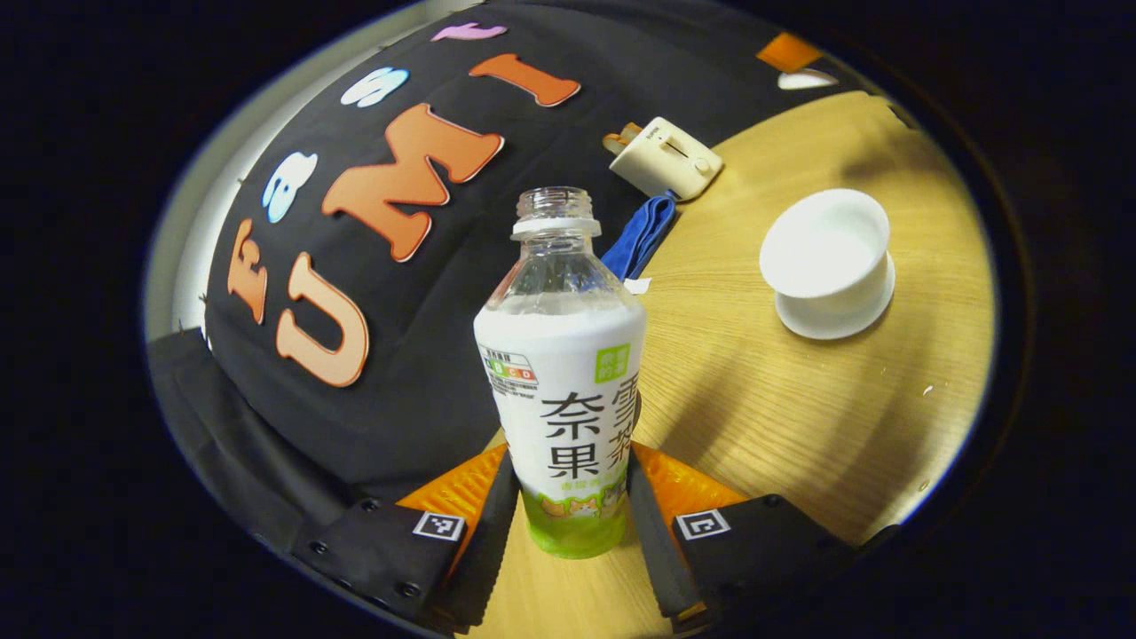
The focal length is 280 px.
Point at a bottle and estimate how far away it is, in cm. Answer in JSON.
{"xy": [562, 318], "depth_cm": 7.6}
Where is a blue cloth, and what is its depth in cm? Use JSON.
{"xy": [628, 254], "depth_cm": 46.7}
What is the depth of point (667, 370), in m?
0.243
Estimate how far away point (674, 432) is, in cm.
18.6
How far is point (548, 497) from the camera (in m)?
0.096
